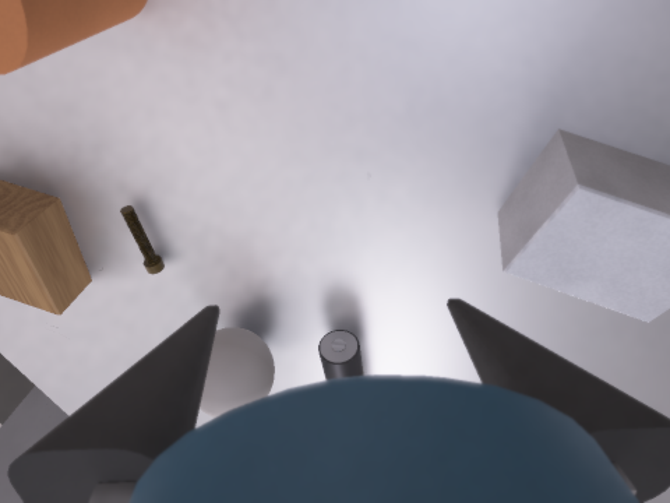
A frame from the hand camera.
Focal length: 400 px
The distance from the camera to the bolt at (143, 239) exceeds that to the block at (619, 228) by 8.6 cm.
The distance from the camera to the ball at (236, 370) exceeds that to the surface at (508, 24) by 9.3 cm.
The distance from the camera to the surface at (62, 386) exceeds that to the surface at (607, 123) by 27.3 cm.
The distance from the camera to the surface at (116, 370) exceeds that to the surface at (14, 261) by 13.8 cm.
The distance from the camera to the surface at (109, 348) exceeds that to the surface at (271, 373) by 8.5 cm.
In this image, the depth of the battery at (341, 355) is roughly 19.7 cm.
